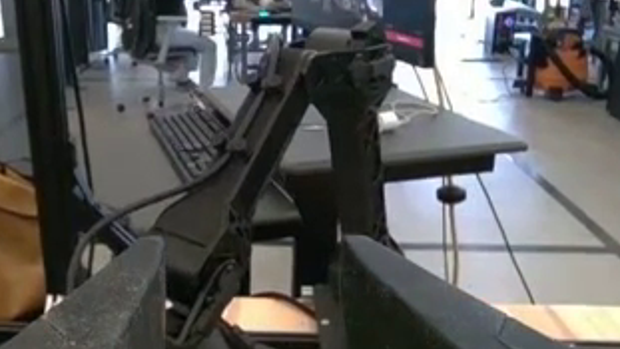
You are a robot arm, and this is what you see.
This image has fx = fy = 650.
Query: Which is the more faraway one, the spot at pixel (x=443, y=248) or the spot at pixel (x=156, y=6)?
Result: spot at pixel (x=156, y=6)
Query: Relative to the camera, is the spot at pixel (x=152, y=338) farther off than the spot at pixel (x=120, y=200)? Yes or no?
Result: No.
Query: Okay, the spot at pixel (x=443, y=330) versus the spot at pixel (x=138, y=144): which one's closer to the camera?
Result: spot at pixel (x=443, y=330)
Query: Estimate how far from the lens the spot at pixel (x=146, y=178) is. Answer in cm.
Result: 118.5
Query: In the actual world, the spot at pixel (x=156, y=6) is how far from the spot at pixel (x=120, y=200) (cm)?
Result: 384.4
